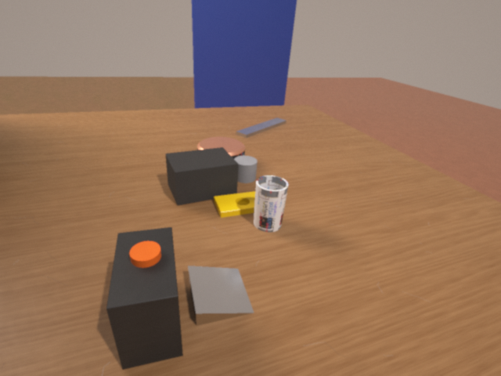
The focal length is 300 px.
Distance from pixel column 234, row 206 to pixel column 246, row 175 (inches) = 3
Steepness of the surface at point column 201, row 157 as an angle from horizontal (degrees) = 0
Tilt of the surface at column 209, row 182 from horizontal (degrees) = 90
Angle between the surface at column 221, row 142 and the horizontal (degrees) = 0
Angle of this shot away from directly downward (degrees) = 60
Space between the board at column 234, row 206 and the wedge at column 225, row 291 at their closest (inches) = 4
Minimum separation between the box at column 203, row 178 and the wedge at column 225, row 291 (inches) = 5
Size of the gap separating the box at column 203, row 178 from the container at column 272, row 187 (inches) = 2
